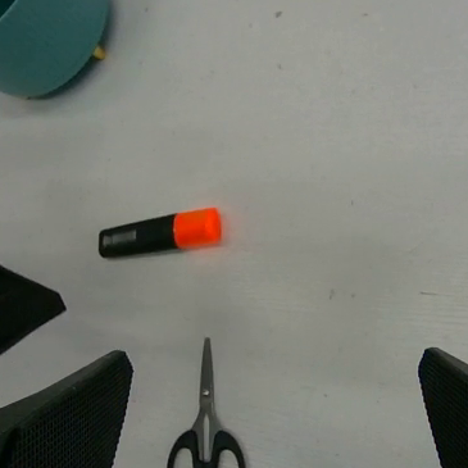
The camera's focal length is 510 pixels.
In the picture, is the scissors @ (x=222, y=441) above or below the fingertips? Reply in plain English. In the picture, the scissors @ (x=222, y=441) is below the fingertips.
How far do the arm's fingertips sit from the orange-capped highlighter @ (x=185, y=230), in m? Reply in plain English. The Euclidean distance from the gripper fingertips to the orange-capped highlighter @ (x=185, y=230) is 0.242 m.
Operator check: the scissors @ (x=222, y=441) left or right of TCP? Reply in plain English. To line up with the scissors @ (x=222, y=441), the gripper must shift left.
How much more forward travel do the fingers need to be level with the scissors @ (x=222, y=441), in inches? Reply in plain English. The remaining forward travel before the fingers are even with the scissors @ (x=222, y=441) is 2.4 in.
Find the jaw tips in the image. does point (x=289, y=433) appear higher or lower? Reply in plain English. Point (x=289, y=433) is lower in the image.
